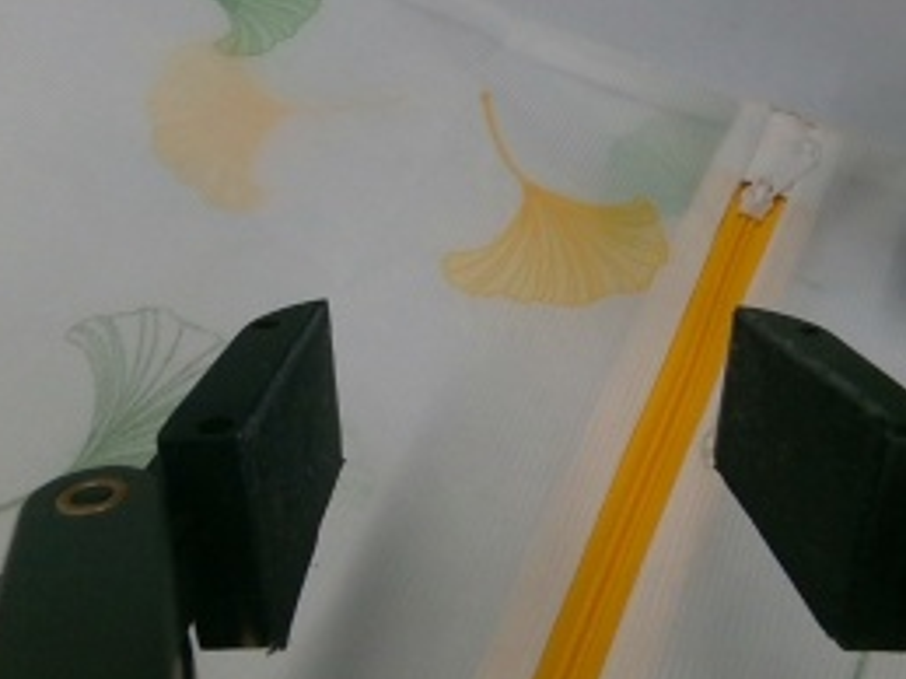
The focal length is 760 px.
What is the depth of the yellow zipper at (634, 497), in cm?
13.6
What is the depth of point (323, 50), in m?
0.193
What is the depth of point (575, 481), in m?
0.140
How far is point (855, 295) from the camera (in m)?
0.171
